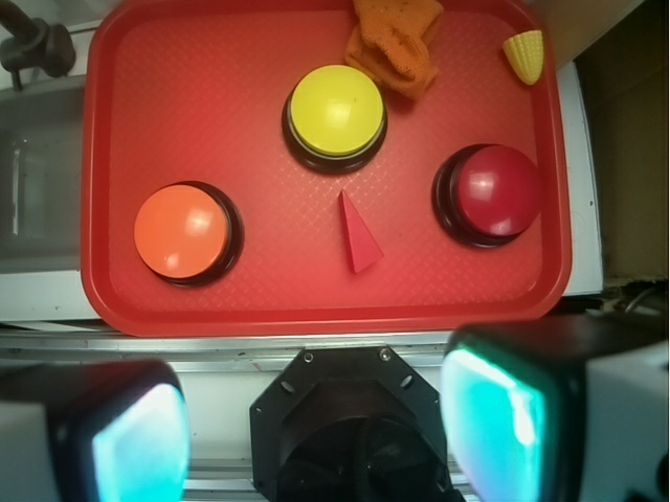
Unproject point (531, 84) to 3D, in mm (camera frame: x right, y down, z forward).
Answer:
(190, -153, 292)

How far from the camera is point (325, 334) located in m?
0.276

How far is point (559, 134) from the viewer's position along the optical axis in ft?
0.924

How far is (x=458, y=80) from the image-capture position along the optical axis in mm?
298

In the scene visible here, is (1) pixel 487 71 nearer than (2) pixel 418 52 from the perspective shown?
No

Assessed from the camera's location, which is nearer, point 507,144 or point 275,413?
point 275,413

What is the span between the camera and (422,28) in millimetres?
256

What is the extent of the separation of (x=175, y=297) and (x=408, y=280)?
195 millimetres

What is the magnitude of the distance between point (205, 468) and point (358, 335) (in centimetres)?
17.0

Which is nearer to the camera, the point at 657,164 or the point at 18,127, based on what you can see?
the point at 657,164

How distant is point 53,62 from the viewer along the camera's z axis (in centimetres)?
28.1

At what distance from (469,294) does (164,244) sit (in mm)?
247

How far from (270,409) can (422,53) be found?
0.954ft

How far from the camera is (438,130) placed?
0.970 ft

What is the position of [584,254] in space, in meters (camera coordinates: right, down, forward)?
(0.236, -0.001, 0.291)

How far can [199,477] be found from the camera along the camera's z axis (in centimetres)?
27.6

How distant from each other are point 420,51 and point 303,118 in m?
0.102

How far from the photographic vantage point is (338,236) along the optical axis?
0.951 feet

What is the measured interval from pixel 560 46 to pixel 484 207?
0.563 feet

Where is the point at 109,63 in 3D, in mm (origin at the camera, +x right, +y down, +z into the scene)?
(-185, -171, 288)

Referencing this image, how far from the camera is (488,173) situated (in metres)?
0.264
